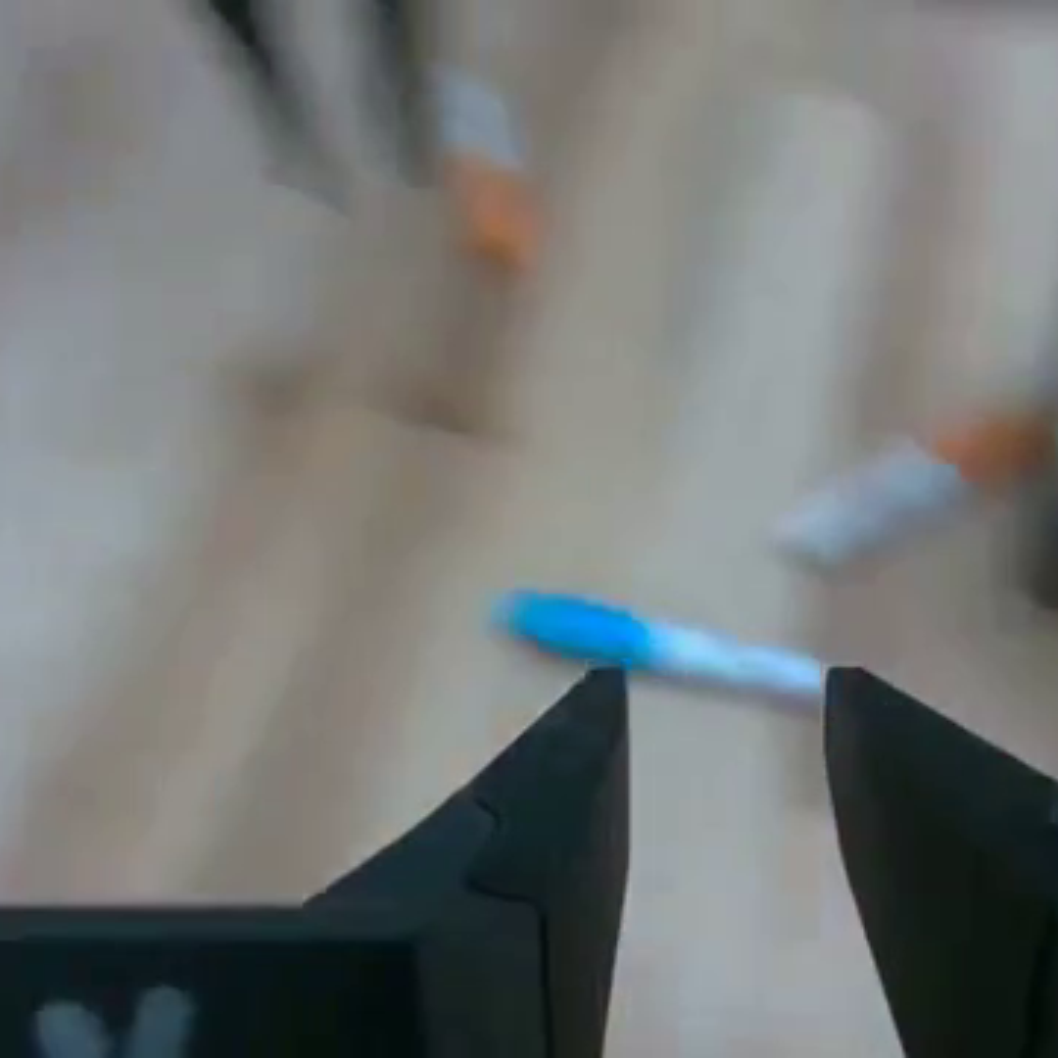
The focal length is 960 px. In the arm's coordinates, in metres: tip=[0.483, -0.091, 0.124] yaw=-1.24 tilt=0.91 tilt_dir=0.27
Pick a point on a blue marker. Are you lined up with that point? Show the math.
Blue marker: at (583, 630)
Spot straight below the gripper: (641, 905)
Gap right in the picture ≈ -0.016 m
Gap up in the picture ≈ 0.062 m
Picture right, in the arm's axes = (cos(yaw), sin(yaw)) = (cos(-1.24), sin(-1.24)) = (0.325, -0.946)
Picture up, in the arm's axes = (-sin(yaw), cos(yaw)) = (0.946, 0.325)
Move = gap right × picture right + gap up × picture up = -0.016 × (0.325, -0.946) + 0.062 × (0.946, 0.325) = (0.053, 0.035) m
Goal = tip + move = (0.483, -0.091) + (0.053, 0.035) = (0.536, -0.056) m
Length of the move = √(0.053² + 0.035²) = 0.064 m
Lined up (within 0.02 m)? 0.064 ≥ 0.02, so no
